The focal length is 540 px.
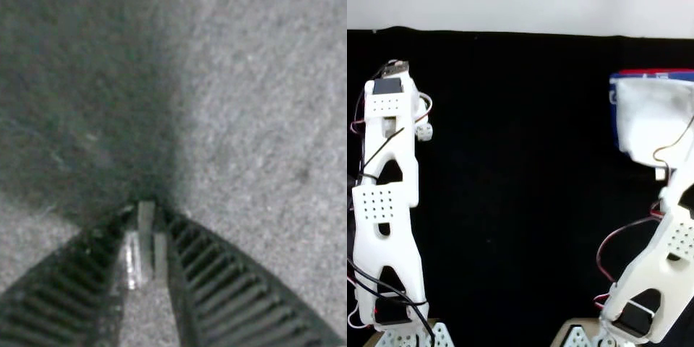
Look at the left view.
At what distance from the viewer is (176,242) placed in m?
0.124

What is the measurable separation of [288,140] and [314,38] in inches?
1.07

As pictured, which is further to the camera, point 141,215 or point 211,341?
point 141,215

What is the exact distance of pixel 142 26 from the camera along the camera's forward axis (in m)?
0.128

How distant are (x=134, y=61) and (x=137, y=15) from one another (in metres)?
0.011

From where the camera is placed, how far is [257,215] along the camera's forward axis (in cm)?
15.1

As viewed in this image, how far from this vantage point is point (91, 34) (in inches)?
5.06

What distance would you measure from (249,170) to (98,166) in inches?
1.58

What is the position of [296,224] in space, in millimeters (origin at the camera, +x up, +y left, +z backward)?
(-14, -35, -152)

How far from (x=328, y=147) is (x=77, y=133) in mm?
66

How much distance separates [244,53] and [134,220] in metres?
0.051

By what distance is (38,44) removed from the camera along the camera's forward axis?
129 mm

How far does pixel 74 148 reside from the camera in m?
0.141

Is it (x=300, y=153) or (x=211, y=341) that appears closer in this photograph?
(x=211, y=341)

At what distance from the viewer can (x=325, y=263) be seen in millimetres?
157

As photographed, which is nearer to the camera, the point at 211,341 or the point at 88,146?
the point at 211,341

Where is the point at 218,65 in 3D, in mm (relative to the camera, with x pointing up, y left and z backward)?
(27, -11, -132)

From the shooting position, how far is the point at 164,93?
0.443ft

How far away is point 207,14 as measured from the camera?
12.6cm

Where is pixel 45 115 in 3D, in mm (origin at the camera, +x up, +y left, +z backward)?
(15, 32, -137)

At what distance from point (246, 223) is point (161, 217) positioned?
2.7 centimetres
